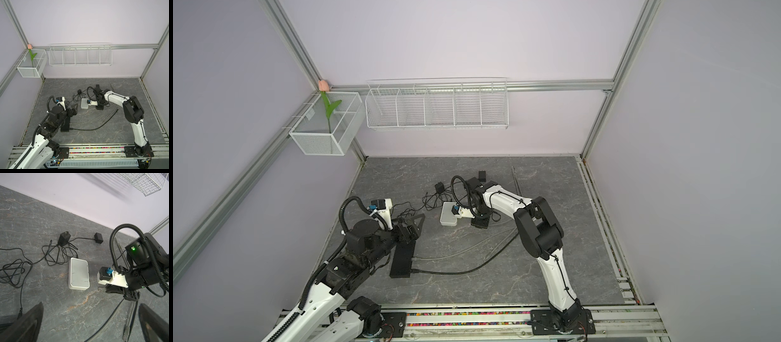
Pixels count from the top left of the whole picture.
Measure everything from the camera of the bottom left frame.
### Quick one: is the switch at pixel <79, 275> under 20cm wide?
Yep.

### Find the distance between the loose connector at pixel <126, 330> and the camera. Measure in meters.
0.329m.

